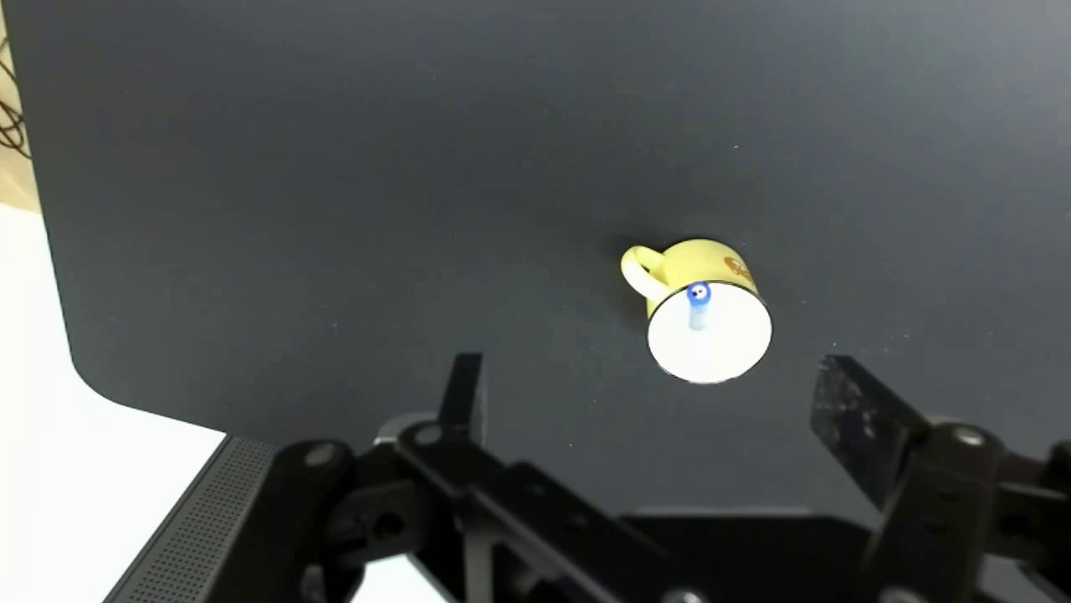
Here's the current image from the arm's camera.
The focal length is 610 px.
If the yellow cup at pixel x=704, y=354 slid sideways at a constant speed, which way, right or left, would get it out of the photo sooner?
right
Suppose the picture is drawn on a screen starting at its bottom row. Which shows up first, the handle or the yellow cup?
the yellow cup
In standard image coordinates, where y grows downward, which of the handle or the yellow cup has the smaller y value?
the handle
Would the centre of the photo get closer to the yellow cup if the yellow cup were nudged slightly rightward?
no
